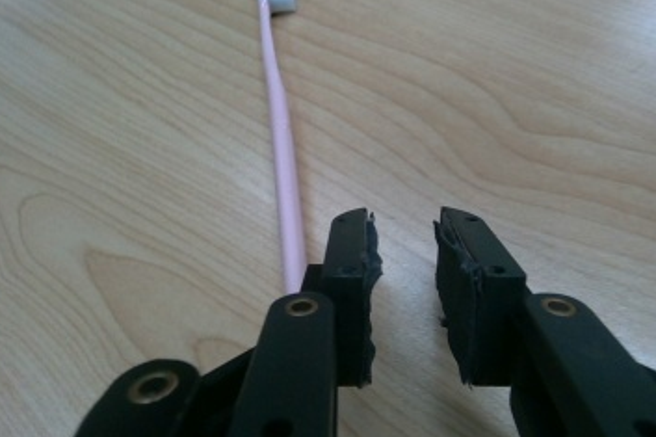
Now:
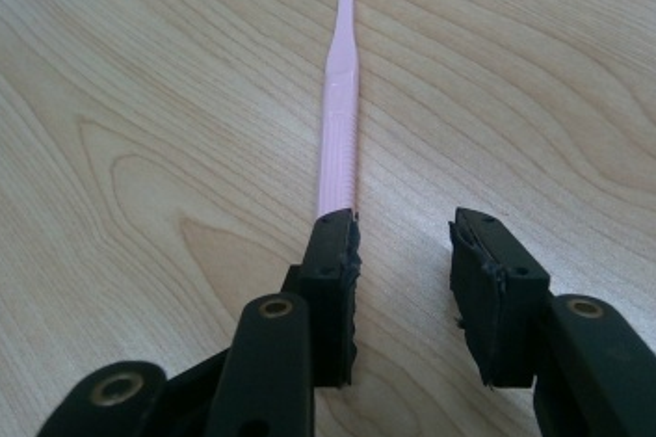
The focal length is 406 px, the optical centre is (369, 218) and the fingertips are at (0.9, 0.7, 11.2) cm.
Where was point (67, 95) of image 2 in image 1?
out of view
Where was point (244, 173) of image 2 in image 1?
[150, 202]
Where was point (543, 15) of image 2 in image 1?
[424, 45]
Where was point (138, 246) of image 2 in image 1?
[40, 280]
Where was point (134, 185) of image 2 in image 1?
[41, 222]
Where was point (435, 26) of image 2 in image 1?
[330, 60]
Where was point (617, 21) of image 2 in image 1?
[486, 46]
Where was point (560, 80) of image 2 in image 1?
[439, 97]
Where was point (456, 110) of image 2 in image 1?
[348, 130]
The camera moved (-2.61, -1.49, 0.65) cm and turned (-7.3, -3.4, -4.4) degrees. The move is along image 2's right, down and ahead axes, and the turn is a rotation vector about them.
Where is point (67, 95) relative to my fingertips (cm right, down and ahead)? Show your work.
Match in image 1: out of view, so can't triangulate
Estimated depth ≈ 17.1 cm
Right of the camera ≈ -12.9 cm
Down from the camera ≈ -5.3 cm
From the fingertips = (right, down, depth) − fingertips = (-12.9, -5.3, 17.1) − (0.9, 0.7, 11.2) = (-13.8, -6.0, 5.9) cm
Would the fingertips close on that exact spot? no
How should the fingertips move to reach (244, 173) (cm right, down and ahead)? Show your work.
Match in image 1: (150, 202)
Lens distortion: small
Without the rotation = (150, 202) rotated by (7.3, 3.4, 4.4) degrees = (181, 135)
Parallax in x = 181 − 244 = -63 px
Pixels from centre = 181 − 369 = -188 px
Depth = (focal length × move right − pixels from centre × move ahead) ÷ parallax = (406 × (-2.61) − (-188) × 0.65) ÷ (-63) = (-1059.66 − (-122.2)) ÷ (-63) = -937.46 ÷ (-63) = 14.9 cm
Right of the camera = (x − centre x) × depth ÷ focal length = (244 − 369) × 14.9 ÷ 406 = -4.6 cm
Down from the camera = (y − centre y) × depth ÷ focal length = (173 − 218) × 14.9 ÷ 406 = -1.7 cm
From the fingertips = (right, down, depth) − fingertips = (-4.6, -1.7, 14.9) − (0.9, 0.7, 11.2) = (-5.5, -2.4, 3.7) cm
Would the fingertips close on that exact spot? no
